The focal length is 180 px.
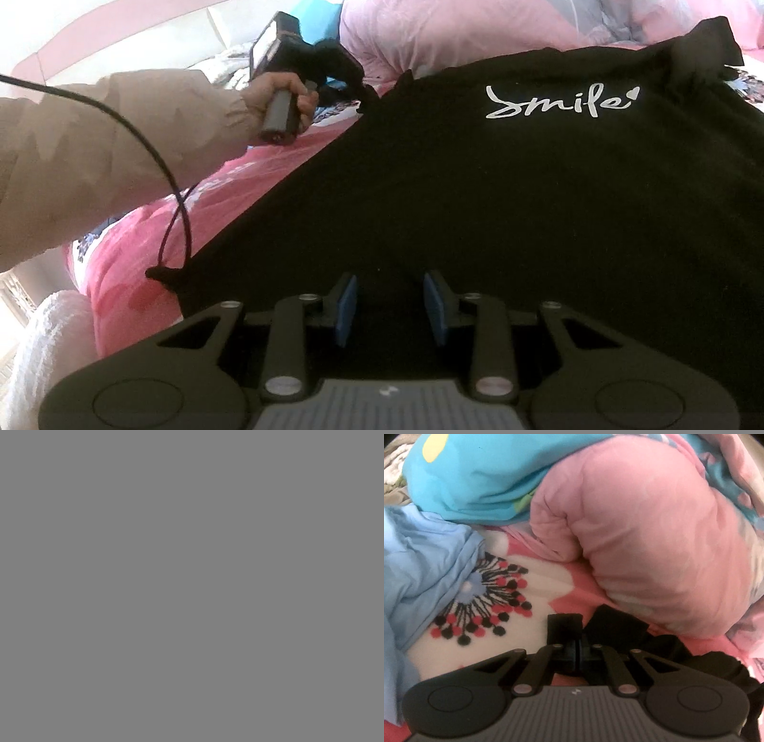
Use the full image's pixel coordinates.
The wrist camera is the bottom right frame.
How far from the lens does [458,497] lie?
5.64 inches

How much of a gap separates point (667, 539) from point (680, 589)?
0.057 meters

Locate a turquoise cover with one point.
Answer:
[479,481]

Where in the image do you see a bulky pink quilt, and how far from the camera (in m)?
[657, 541], 0.146 m

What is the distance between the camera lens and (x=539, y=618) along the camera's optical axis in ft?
0.552

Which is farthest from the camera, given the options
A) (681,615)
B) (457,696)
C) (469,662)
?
(681,615)

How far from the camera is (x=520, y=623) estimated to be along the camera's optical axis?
0.157 metres

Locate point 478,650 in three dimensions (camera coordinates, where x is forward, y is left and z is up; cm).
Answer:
(12.3, 7.7, -4.2)

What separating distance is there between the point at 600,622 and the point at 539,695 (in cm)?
13.2

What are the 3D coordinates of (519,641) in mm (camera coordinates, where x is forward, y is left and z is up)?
(145, 48, -38)

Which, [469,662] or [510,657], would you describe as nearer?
[510,657]

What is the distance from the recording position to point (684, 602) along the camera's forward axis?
17.4 centimetres

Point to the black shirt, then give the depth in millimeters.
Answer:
(618, 627), 176 millimeters

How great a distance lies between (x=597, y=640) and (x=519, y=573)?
0.108 m

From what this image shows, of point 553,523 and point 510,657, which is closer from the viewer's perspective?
point 510,657

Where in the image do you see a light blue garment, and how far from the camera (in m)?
[424, 567], 0.118 m

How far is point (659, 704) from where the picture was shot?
46 mm

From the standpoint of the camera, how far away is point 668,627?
0.672 feet

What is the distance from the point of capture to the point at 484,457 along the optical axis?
11.6 cm

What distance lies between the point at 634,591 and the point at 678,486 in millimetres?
126

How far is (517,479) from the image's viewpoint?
14.2 cm
